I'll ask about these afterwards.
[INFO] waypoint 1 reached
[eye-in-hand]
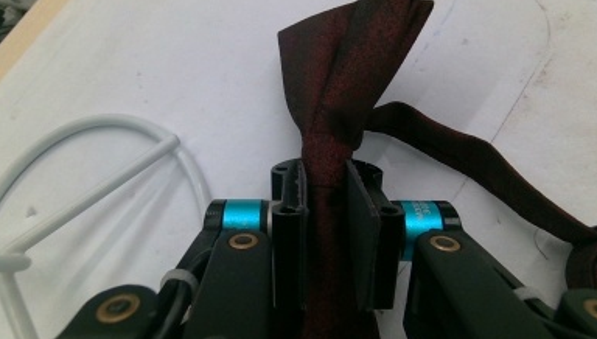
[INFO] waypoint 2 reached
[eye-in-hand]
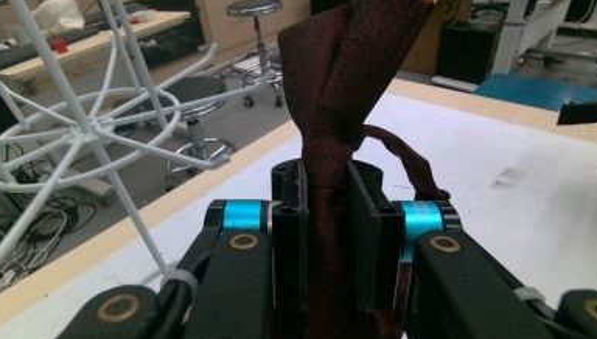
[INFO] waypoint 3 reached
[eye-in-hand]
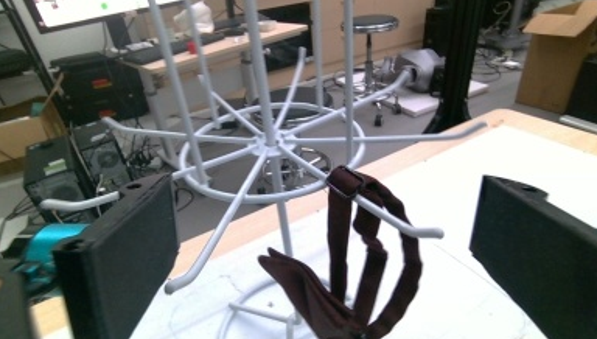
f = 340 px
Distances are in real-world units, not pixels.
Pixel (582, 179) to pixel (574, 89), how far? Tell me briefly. I get 181.7 centimetres.
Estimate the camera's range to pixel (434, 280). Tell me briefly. Pixel (434, 280) sits about 34.4 centimetres away.
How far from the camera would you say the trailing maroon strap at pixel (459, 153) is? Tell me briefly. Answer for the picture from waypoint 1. Maybe 9.9 centimetres.
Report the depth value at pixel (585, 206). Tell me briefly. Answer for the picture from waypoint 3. The depth is 41.6 centimetres.
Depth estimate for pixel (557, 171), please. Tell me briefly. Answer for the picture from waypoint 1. Depth: 10.4 centimetres.
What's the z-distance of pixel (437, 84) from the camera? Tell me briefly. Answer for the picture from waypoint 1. 12.3 centimetres or so.
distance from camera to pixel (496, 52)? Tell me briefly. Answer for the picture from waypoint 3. It's about 305.0 centimetres away.
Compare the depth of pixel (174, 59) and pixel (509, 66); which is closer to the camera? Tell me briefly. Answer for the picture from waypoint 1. Pixel (509, 66) sits closer.
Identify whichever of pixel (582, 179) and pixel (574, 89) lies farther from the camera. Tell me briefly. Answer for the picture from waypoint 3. I think pixel (574, 89).
